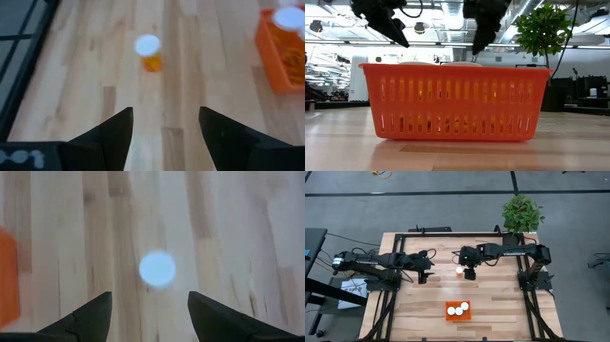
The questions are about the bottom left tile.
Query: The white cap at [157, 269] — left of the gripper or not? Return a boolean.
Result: false
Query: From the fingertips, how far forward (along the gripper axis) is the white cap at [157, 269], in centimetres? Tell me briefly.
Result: 10.0 cm along the approach axis.
